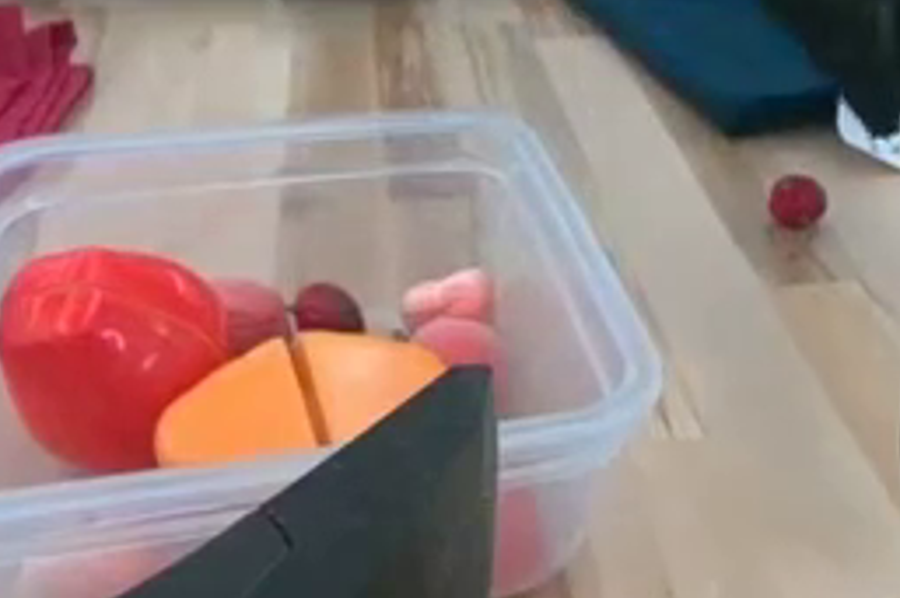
### The red tomato at column 113, row 319 is where the small red ball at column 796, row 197 has to end up. Which way does it move, left or right?
left

### To end up at the navy cloth at column 688, row 26, should the red tomato at column 113, row 319 be nudged left or right?
right

### Is the width of the red tomato at column 113, row 319 shorter than 10cm? Reply YES or NO.
YES

